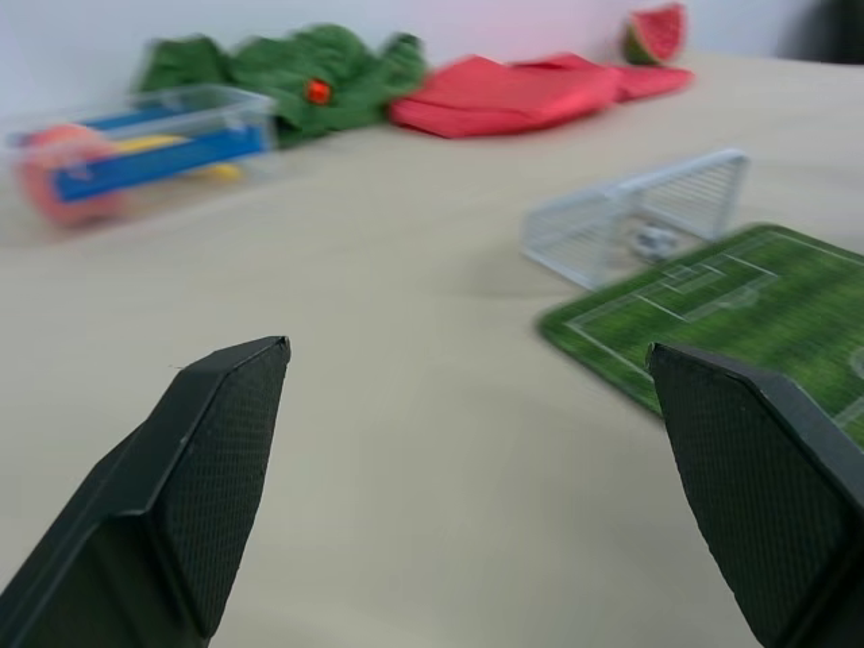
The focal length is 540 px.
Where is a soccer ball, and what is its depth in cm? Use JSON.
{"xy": [652, 242], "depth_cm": 32.5}
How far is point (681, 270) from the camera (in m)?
0.29
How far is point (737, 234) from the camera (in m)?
0.32
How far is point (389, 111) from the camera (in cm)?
61.0
